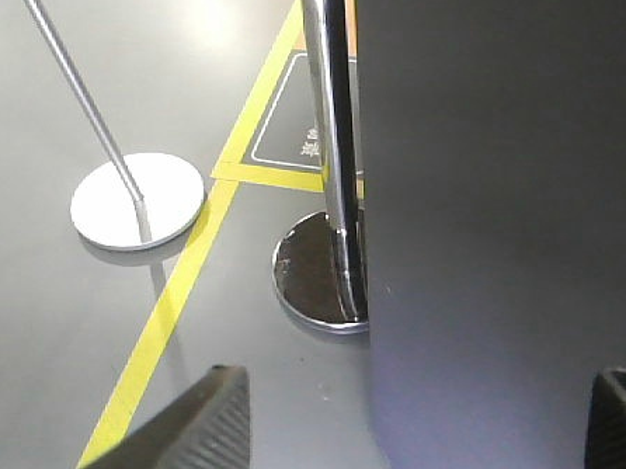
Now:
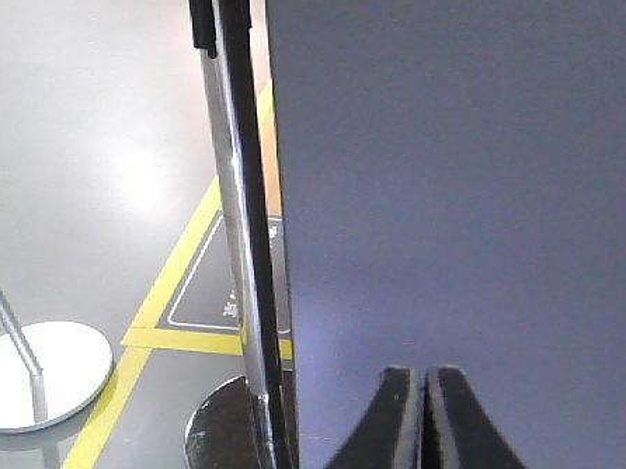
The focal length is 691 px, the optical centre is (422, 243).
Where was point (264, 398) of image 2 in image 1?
[342, 232]
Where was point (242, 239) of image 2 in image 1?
[324, 81]
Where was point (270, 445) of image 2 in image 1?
[346, 274]
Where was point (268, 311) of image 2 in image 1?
[347, 151]
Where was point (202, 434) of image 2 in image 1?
[288, 261]
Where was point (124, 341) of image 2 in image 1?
[213, 174]
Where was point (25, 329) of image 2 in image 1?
[126, 157]
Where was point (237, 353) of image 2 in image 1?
[317, 190]
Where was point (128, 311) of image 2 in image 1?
[214, 145]
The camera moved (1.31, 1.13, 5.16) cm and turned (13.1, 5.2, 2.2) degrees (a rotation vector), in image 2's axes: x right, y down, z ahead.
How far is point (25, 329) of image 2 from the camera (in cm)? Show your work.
Same point in image 1: (126, 157)
Lens distortion: too large to triangulate
Depth ≈ 146.6 cm
